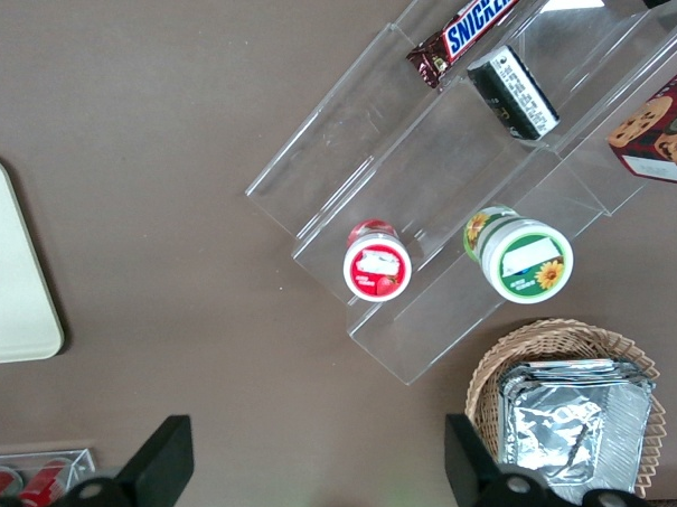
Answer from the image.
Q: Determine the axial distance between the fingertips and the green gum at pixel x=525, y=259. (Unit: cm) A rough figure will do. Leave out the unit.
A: 13
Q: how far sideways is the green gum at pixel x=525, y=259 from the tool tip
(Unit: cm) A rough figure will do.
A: 12 to the right
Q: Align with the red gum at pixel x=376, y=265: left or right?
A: right
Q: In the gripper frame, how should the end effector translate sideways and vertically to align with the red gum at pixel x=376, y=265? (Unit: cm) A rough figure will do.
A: 3 to the right; 3 up
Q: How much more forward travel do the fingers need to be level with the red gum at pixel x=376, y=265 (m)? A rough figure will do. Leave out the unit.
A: 0.20
